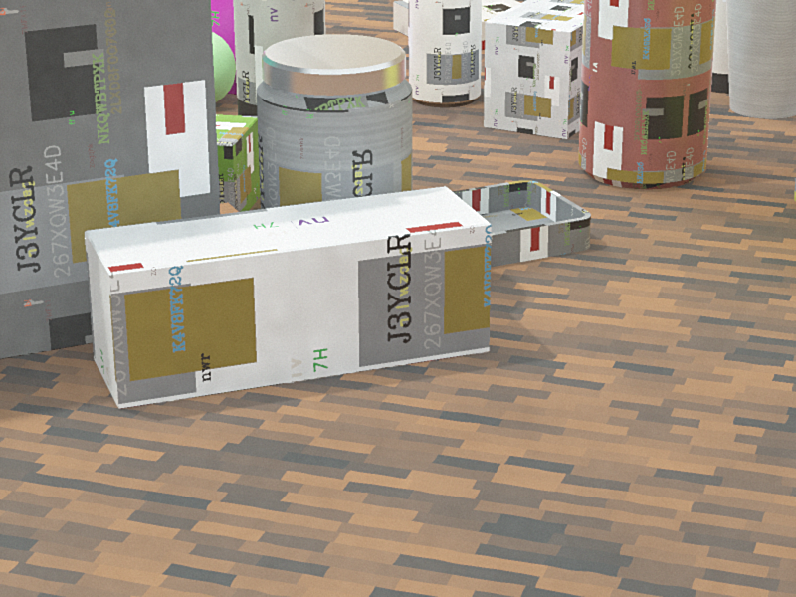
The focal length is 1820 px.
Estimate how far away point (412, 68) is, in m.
1.332
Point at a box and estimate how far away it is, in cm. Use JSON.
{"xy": [287, 294], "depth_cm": 87.6}
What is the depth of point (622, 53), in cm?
112.7
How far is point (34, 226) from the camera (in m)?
0.904
